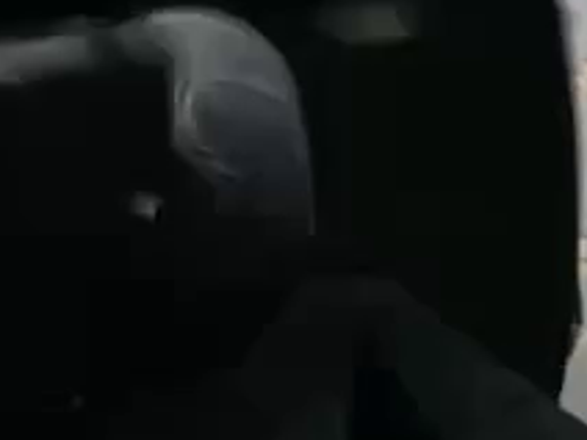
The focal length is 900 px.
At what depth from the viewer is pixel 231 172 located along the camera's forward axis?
0.14 metres

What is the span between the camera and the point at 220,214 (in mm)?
139

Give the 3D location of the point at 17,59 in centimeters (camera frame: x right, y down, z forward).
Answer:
(-4.5, -2.6, 14.2)

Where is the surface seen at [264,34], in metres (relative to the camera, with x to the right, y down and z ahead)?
(-0.005, -0.030, 0.143)

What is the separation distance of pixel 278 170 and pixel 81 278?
3.4cm

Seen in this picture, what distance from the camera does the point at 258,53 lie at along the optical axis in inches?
5.61

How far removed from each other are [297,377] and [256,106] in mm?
71

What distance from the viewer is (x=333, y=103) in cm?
14.0

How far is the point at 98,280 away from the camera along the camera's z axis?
0.14 m

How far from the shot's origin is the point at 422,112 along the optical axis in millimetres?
135

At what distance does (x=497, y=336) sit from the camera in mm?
125

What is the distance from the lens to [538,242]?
0.12m

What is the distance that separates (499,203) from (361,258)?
0.02m

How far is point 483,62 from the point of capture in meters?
0.13

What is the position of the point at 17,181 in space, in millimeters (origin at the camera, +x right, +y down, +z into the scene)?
(-43, -6, 140)

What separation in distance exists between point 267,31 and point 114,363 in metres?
0.06

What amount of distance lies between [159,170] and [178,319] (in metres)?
0.02

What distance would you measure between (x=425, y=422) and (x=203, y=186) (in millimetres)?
74
